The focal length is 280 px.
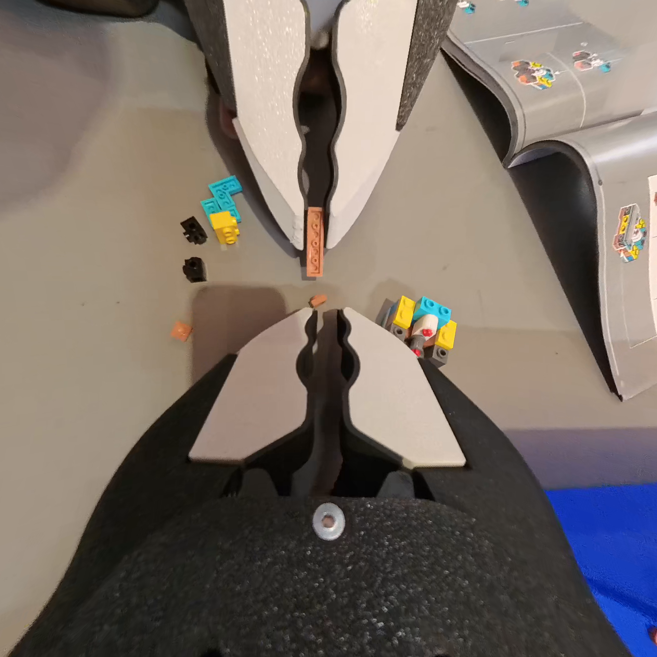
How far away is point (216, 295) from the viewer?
144 millimetres

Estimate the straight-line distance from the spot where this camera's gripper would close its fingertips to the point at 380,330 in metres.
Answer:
0.041

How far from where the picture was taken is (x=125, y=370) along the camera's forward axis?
13.1cm

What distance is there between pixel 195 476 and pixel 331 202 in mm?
110

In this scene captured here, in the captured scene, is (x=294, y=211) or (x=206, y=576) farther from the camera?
(x=294, y=211)

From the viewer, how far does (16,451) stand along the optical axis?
0.118m

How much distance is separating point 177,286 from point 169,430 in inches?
3.72

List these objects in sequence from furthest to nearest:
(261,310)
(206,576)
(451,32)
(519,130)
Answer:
(451,32) > (519,130) > (261,310) > (206,576)

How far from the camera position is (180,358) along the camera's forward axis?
136 mm

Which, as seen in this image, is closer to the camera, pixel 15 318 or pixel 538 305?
pixel 15 318

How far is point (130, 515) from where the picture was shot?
53 mm

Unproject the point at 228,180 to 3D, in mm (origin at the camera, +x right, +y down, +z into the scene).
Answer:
(-55, -81, 151)

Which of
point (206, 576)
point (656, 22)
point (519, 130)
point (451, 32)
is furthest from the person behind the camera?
point (656, 22)

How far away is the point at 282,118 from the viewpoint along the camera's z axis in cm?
10.4

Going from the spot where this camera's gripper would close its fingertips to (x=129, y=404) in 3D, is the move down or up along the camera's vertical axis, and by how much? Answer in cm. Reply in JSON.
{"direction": "down", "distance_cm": 4.4}

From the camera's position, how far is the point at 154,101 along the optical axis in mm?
157

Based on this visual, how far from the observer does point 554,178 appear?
0.197 m

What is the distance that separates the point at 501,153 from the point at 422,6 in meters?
0.135

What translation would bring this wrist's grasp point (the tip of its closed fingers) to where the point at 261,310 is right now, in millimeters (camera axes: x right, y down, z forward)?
(-35, -1, 2)

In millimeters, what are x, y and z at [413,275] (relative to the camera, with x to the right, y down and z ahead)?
(51, -31, 165)

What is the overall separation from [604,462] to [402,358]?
167 millimetres

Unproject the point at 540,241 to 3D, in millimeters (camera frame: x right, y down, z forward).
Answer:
(142, -59, 185)

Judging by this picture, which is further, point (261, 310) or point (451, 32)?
point (451, 32)

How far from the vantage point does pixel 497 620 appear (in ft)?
0.131

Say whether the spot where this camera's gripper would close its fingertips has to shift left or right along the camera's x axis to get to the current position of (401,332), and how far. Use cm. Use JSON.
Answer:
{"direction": "right", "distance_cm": 3.6}

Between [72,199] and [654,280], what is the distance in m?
0.343

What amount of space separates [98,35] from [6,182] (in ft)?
0.337
